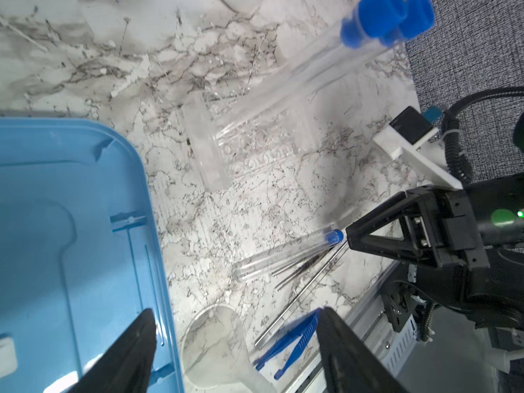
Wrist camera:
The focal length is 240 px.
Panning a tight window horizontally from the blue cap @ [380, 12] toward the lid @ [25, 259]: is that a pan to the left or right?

left

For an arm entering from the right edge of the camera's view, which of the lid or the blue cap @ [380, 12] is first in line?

the blue cap

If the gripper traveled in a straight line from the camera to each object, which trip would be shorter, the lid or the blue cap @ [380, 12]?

the blue cap

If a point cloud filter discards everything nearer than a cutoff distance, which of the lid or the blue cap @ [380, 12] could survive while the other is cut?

the lid

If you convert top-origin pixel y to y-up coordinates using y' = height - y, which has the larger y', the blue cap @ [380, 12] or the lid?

the blue cap

